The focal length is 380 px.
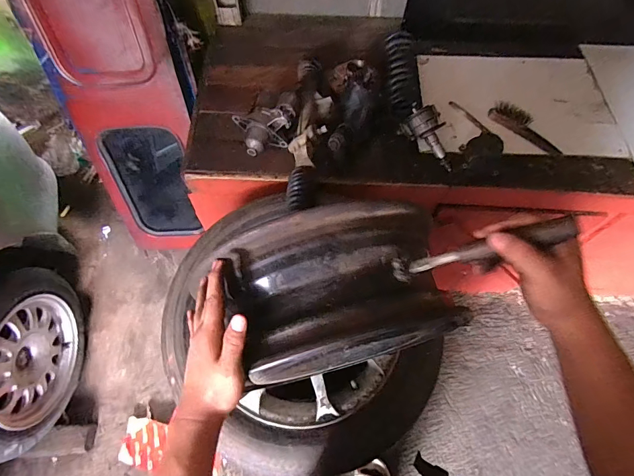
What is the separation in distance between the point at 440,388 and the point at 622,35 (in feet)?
3.880

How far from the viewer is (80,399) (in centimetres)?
136.0

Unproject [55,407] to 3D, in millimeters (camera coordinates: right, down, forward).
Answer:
(-882, 570, 1269)

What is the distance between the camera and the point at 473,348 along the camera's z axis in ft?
4.520

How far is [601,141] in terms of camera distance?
3.218 feet

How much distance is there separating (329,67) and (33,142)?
4.977ft

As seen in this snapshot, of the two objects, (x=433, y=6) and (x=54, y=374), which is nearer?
(x=433, y=6)

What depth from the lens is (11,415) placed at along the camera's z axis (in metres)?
1.092

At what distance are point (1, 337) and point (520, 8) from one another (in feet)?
5.685

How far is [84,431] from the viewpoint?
1.320m

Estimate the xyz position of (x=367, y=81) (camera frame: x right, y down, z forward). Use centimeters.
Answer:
(11.9, -37.2, 89.3)

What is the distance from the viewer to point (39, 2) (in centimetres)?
89.3

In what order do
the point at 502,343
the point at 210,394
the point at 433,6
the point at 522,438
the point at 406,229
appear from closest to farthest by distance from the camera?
the point at 210,394, the point at 406,229, the point at 433,6, the point at 522,438, the point at 502,343

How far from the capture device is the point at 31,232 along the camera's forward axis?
1.202 meters

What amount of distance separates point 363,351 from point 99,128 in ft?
3.384

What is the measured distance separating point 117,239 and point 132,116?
2.315ft

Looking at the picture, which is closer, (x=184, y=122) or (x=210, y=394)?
(x=210, y=394)

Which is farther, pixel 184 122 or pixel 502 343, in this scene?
pixel 502 343

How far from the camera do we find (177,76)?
102.3cm

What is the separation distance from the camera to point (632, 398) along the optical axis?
32.7cm

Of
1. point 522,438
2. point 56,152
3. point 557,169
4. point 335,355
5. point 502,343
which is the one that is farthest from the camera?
point 56,152

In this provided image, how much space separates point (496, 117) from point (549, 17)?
392 millimetres

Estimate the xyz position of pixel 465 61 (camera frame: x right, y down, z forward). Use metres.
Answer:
(0.427, -0.508, 1.085)
